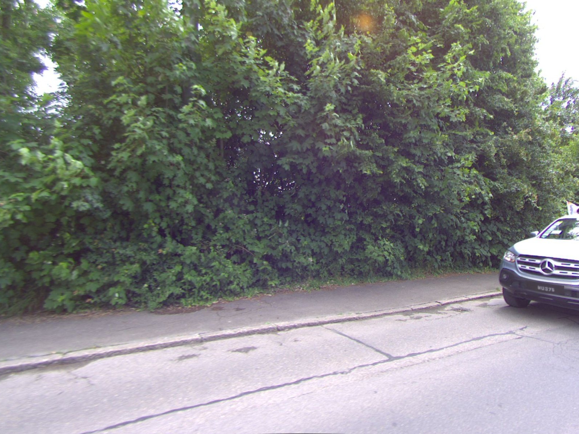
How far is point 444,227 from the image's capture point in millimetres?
9350

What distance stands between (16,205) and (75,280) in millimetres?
1358

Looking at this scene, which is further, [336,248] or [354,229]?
[354,229]

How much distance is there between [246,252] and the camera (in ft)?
23.2

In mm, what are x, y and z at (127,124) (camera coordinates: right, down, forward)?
(-2099, -1152, 4725)

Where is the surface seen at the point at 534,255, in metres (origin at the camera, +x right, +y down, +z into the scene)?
(4.27, 0.65, 6.02)

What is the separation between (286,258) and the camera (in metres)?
7.34

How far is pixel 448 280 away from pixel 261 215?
4.73 m

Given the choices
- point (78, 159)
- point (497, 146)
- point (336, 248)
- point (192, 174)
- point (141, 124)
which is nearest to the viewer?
point (141, 124)

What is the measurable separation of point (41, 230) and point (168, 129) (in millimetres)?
2276

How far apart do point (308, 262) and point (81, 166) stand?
14.4 feet

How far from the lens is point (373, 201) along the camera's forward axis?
9800mm

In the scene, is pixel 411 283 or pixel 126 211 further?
pixel 411 283

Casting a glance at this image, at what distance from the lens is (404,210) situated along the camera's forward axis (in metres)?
8.40

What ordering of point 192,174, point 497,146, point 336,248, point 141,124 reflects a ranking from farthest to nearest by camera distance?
1. point 497,146
2. point 336,248
3. point 192,174
4. point 141,124

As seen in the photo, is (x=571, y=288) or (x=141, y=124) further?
(x=571, y=288)

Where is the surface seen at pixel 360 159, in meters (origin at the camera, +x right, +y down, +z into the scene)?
(1.42, -1.09, 7.04)

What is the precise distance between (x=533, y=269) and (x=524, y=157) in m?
4.81

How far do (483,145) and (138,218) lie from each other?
811 cm

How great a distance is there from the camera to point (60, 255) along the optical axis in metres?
5.40

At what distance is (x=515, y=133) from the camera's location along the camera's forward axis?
8.99m

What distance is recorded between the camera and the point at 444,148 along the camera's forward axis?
317 inches

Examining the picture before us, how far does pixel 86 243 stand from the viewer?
5.36 metres
